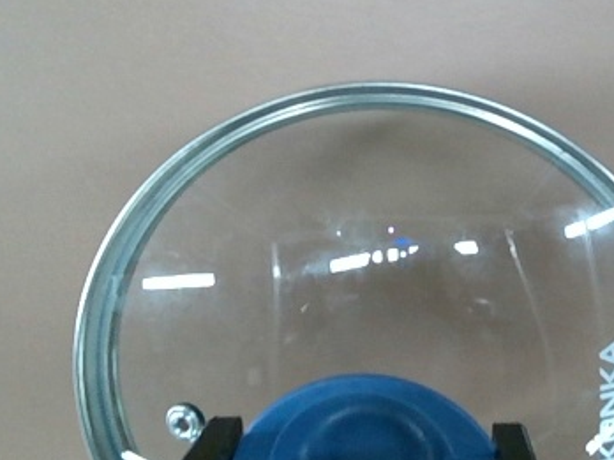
- Tell me the distance from the viewpoint to point (237, 94). (Unit: millimetres) Digits only.
= 330
- What's the distance to point (140, 386) from the camera position in millimetres? Digits only.
= 303
- Is point (276, 230) more than 400 mm from where the picture was taken?
= no
- Can you tell how far point (501, 161) is from the camera in millimetres? Digits only.
= 297
- Work out how far point (59, 133) is from the camera's viewpoint. (Unit: millimetres) Digits only.
= 353
- how far is it point (501, 161) to point (237, 94)
(Unit: millimetres) Digits only.
= 129
